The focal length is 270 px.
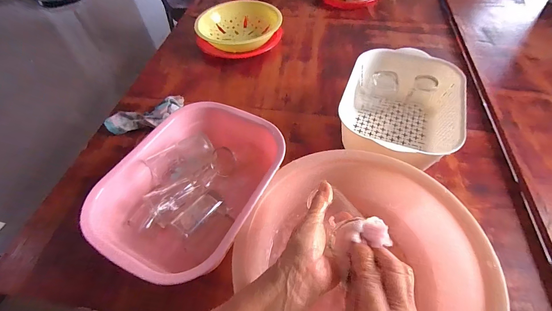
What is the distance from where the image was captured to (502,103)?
613 millimetres

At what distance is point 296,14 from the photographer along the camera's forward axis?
93.3 cm

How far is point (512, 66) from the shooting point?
0.694 m

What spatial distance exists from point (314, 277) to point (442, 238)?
250 millimetres

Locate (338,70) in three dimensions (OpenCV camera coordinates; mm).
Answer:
(173, -234, 740)

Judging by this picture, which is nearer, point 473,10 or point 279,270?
point 279,270

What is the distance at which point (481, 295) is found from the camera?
330 mm

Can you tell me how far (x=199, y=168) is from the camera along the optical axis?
52.3 centimetres

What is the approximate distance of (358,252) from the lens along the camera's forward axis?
278 mm

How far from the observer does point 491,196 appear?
0.505m

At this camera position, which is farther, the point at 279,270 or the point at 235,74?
the point at 235,74

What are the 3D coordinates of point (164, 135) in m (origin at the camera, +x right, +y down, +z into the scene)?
(-0.204, -0.037, 0.494)

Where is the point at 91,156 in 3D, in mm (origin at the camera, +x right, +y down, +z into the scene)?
(-420, 1, 613)

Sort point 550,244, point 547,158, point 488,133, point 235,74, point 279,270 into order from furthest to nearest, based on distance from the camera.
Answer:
1. point 235,74
2. point 488,133
3. point 547,158
4. point 550,244
5. point 279,270

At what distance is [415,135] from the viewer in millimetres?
598

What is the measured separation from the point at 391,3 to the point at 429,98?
477mm

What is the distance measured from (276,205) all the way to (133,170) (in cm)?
25.4

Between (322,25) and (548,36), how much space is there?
661 millimetres

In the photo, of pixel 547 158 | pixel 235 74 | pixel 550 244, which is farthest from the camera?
pixel 235 74

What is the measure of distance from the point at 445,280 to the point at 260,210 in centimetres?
28.3

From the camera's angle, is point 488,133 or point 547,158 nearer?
point 547,158

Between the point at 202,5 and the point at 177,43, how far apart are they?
26.0 cm

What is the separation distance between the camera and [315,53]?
807mm
